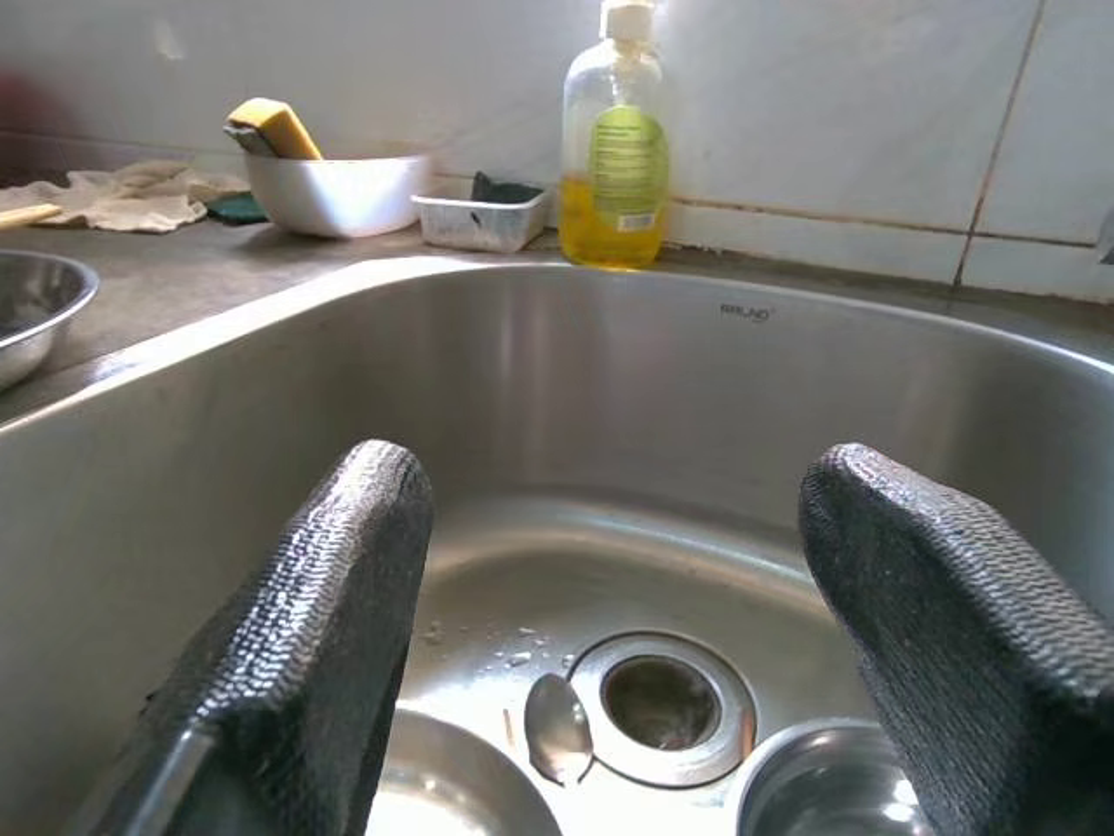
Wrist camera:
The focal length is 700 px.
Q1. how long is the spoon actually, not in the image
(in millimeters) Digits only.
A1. 63

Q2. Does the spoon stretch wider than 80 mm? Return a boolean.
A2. False

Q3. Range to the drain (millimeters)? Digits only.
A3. 405

